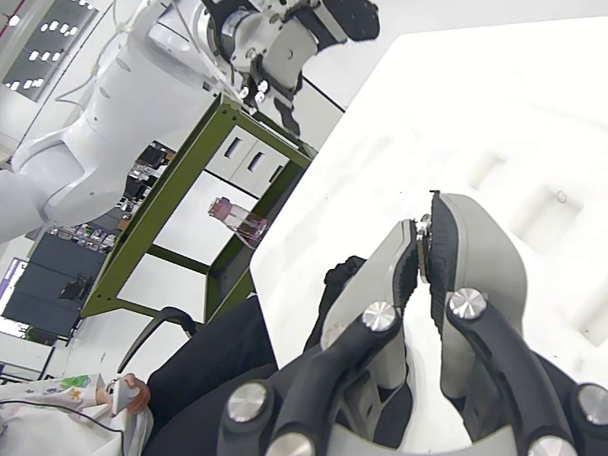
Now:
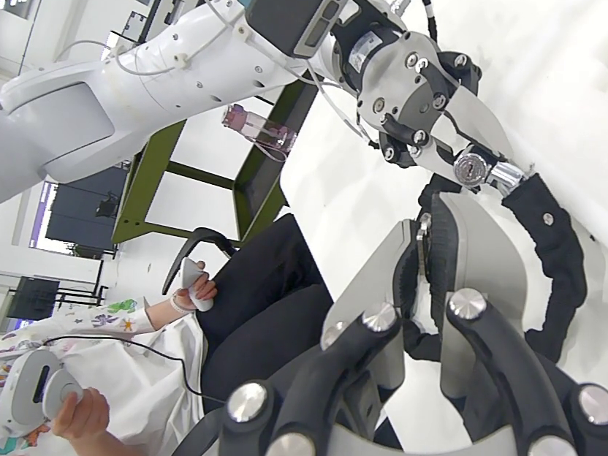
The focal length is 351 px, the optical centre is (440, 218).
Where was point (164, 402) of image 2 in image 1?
out of view
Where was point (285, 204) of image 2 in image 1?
[252, 289]
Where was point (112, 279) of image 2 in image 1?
[60, 368]
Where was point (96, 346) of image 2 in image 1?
[42, 412]
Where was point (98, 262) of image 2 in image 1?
[49, 349]
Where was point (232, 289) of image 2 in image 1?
[188, 368]
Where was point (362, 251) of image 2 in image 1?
[307, 322]
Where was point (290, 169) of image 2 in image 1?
[260, 254]
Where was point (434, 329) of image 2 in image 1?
hidden
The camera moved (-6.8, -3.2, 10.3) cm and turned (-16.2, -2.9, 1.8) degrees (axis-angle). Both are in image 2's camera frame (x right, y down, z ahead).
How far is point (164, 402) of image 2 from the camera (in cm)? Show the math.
Match in image 1: out of view, so can't triangulate
Depth: about 61.8 cm
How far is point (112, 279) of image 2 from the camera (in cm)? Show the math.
Match in image 1: (60, 368)
Lens distortion: too large to triangulate
Depth: about 455.9 cm
